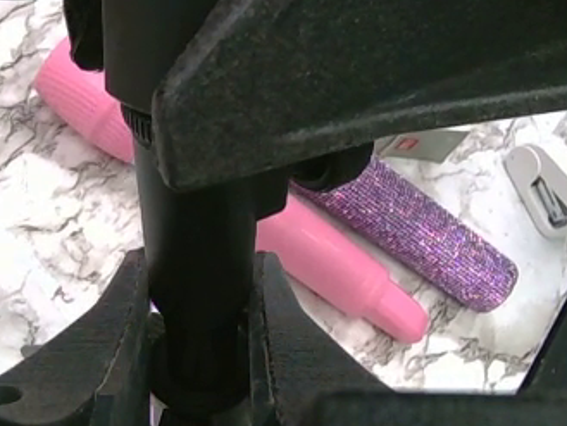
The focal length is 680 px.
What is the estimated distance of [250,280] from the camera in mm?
113

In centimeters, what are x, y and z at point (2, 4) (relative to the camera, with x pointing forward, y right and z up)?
(34.7, -15.0, 11.2)

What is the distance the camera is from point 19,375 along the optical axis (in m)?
0.079

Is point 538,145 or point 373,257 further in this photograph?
point 538,145

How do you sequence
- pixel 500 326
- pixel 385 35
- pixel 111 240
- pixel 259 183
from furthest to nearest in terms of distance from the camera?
pixel 500 326 > pixel 111 240 > pixel 259 183 > pixel 385 35

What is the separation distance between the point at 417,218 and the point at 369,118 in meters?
0.298

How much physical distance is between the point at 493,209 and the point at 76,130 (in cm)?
27.7

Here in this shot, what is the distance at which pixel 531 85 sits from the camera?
8.7 cm

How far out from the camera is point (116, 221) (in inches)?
12.89

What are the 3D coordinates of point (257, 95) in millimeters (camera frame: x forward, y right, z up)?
(74, -3, 13)

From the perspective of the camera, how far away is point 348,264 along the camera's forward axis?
0.343 m

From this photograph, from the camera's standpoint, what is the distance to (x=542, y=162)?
0.458 metres

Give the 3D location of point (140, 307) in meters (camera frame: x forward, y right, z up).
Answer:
(0.107, -0.023, -0.015)

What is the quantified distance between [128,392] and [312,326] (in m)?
0.033

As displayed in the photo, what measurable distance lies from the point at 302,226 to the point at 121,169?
96 millimetres

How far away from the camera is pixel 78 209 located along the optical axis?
0.321 meters

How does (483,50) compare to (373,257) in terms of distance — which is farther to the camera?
(373,257)

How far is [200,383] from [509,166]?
15.93 inches

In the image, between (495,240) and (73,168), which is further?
(495,240)

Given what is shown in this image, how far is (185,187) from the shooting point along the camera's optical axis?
0.078 m

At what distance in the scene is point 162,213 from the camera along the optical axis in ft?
0.324

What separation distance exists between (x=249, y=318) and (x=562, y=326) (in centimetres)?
38.3

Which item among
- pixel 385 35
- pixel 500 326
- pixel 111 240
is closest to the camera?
pixel 385 35
